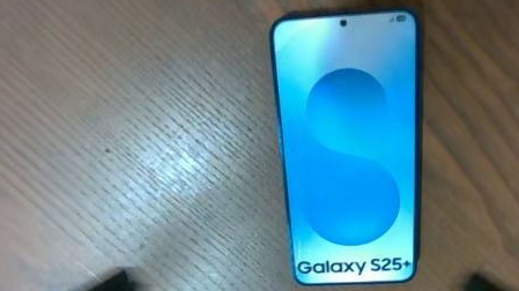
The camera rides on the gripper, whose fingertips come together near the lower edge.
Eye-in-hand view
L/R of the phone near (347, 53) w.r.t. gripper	Right.
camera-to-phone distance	190 mm.
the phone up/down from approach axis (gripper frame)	Up: 36 mm.
